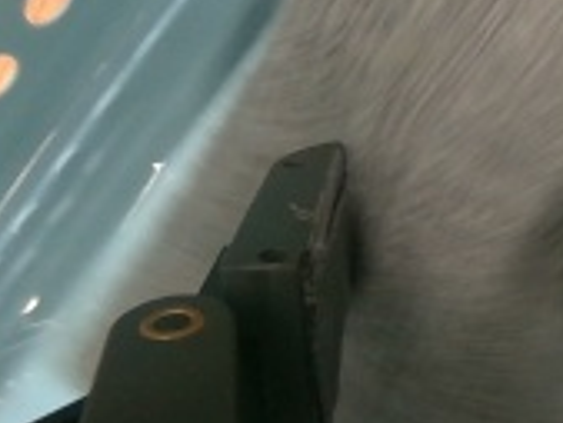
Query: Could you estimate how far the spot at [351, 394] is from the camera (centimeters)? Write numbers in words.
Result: Twelve centimetres
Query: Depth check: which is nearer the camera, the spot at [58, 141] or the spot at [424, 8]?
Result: The spot at [424, 8]
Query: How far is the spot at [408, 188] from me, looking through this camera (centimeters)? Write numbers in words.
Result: Eleven centimetres
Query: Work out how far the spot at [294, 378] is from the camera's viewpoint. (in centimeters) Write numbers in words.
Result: Eight centimetres
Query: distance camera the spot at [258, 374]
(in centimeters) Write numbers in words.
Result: Eight centimetres
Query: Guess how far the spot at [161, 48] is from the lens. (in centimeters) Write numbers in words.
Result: Fourteen centimetres
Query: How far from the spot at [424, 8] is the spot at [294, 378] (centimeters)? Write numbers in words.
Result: Six centimetres
